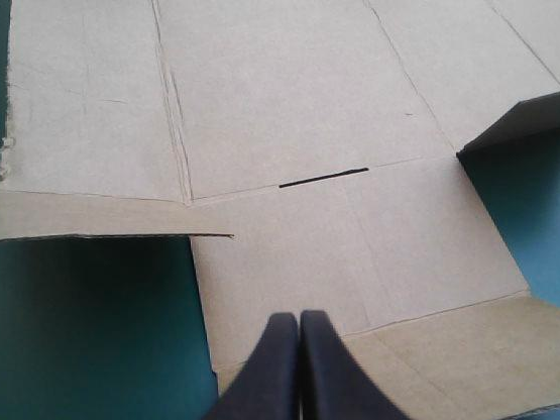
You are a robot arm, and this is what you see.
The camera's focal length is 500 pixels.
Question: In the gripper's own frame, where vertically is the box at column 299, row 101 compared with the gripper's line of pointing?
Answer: up: 2.3 cm

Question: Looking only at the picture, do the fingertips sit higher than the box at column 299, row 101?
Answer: no

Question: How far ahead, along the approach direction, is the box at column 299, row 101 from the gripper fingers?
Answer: 26.1 cm

